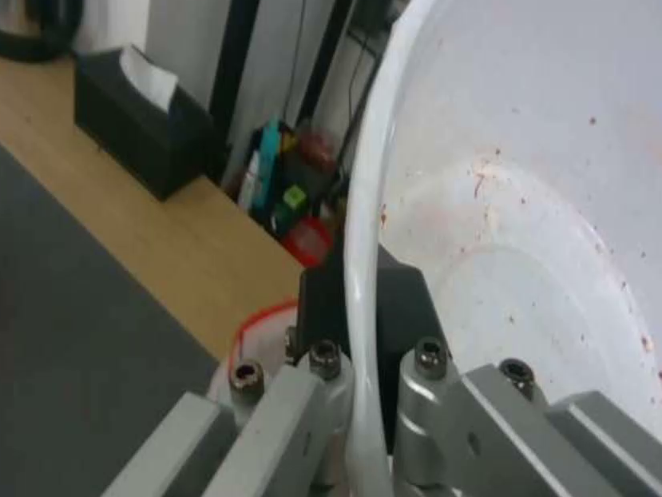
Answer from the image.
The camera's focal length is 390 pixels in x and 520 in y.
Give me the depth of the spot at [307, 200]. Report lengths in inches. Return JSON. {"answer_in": 47.9}
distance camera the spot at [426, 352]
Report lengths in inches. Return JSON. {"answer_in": 3.7}
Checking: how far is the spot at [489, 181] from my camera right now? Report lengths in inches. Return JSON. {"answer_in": 7.3}
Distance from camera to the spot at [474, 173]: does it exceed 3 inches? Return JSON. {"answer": true}
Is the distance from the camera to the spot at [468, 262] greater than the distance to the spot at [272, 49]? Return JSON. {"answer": false}
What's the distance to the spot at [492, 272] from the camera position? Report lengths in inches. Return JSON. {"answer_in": 7.2}
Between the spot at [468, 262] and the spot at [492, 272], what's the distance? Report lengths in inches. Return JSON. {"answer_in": 0.5}
